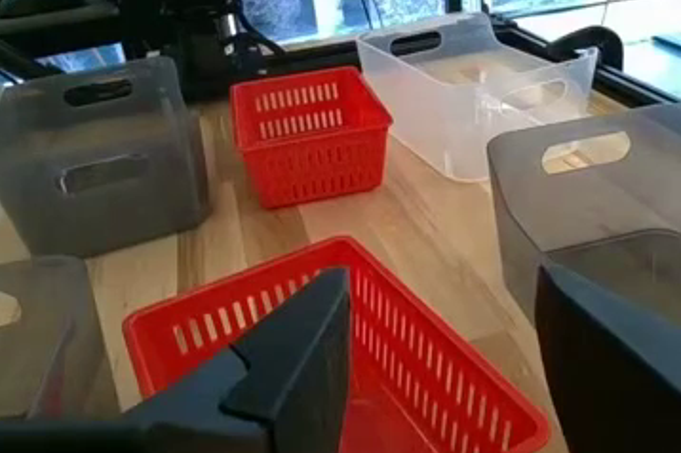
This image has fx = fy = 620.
If this picture were projected onto a screen, which side would the grey basket near x=90, y=155 be on for the audience in front: left or right?
Answer: left
Swinging the camera left or right would put the red basket near x=446, y=431 closer to the centre of view. Which is it?
Answer: right
